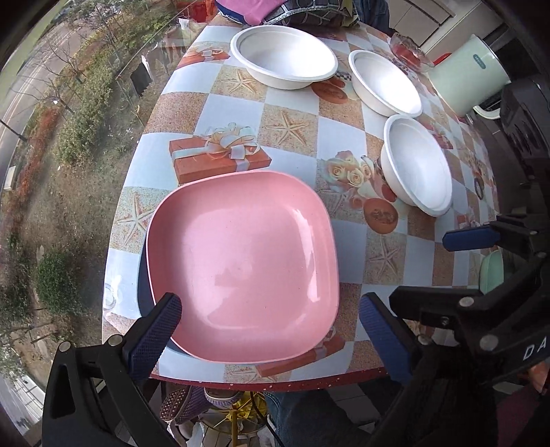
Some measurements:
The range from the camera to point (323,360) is 7.6 in.
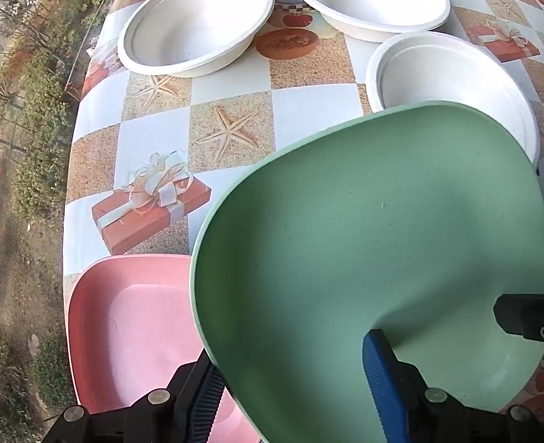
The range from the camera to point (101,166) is 9.0 in.
